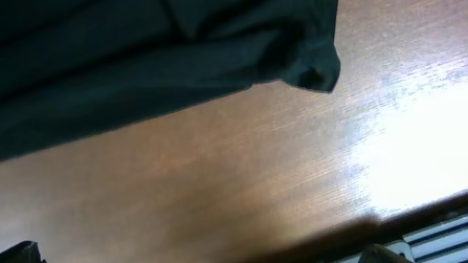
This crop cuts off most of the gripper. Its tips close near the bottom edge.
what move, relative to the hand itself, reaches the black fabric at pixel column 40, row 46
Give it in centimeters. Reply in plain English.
Looks like 14.2 cm to the left, 1.9 cm up and 23.1 cm forward.
